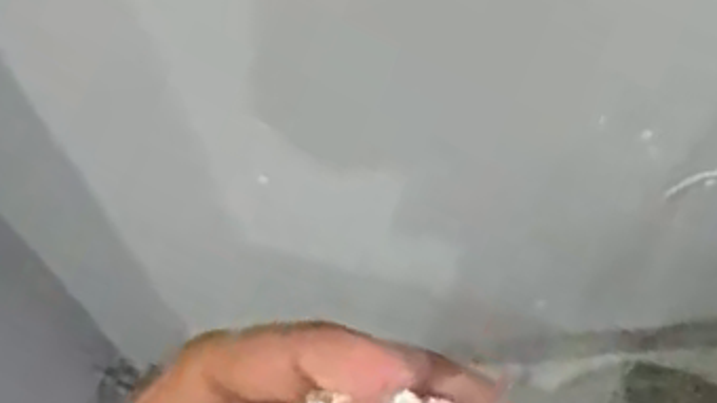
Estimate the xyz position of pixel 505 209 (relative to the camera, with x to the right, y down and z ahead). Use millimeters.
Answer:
(131, 8, 1108)

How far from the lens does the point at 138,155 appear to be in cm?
96.8

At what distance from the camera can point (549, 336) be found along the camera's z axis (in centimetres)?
128.7

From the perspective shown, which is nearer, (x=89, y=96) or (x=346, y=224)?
(x=89, y=96)

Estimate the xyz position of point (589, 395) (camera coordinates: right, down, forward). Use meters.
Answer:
(0.271, 0.228, 1.438)

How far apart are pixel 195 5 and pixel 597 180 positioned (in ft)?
1.326

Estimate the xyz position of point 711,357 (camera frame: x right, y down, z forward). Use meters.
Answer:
(0.426, 0.188, 1.463)

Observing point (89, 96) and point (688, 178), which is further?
point (688, 178)

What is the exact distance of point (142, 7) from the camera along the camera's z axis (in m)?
0.838

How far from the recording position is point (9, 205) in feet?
3.217

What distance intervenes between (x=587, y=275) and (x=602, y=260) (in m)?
0.026

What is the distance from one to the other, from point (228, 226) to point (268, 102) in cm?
15.2

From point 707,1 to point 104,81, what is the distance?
16.68 inches

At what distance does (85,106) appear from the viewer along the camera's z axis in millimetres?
932

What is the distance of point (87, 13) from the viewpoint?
2.802 feet

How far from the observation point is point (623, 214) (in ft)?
3.643

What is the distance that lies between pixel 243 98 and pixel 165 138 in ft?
0.263

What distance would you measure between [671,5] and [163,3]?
1.104 feet

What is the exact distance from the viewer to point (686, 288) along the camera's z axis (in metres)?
1.273

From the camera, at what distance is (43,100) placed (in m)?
0.938
